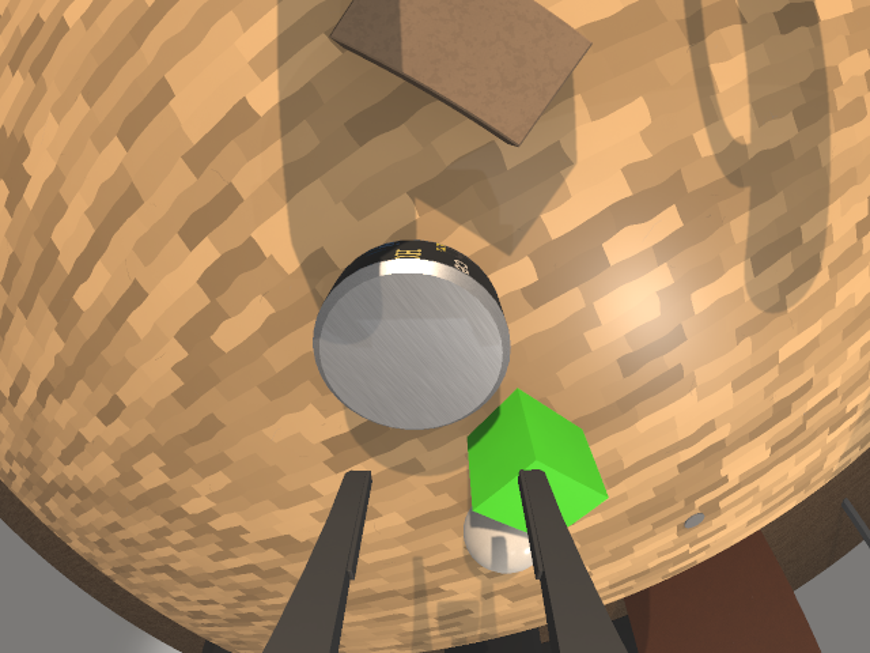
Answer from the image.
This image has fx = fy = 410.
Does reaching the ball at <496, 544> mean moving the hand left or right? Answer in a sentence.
To reach the ball at <496, 544>, the hand has to go right.
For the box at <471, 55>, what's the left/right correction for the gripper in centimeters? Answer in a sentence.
Lining my fingers up with the box at <471, 55> takes a sideways move of 0.9 centimetres to the right.
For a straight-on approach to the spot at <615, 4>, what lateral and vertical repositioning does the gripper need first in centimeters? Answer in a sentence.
The end effector points straight at the spot at <615, 4> after shifting 7.4 centimetres to the right and 16.1 centimetres up.
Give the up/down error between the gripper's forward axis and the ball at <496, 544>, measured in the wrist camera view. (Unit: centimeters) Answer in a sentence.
On the wrist cam picture, the ball at <496, 544> is away from where the fingers aim, vertically, by 11.5 centimetres down.
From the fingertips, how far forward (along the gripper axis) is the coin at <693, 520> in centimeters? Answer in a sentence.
The forward offset of the coin at <693, 520> from the gripper's fingertips along the gripper's pointing direction is 10.8 centimetres.
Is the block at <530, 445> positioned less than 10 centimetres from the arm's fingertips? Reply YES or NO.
YES.
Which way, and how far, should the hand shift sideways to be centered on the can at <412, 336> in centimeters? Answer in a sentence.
Centering the tool tip on the can at <412, 336> calls for a sideways translation of 1.3 centimetres to the left.
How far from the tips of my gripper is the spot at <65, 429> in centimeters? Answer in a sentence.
The spot at <65, 429> lies roughly 35.9 centimetres from the fingertips.
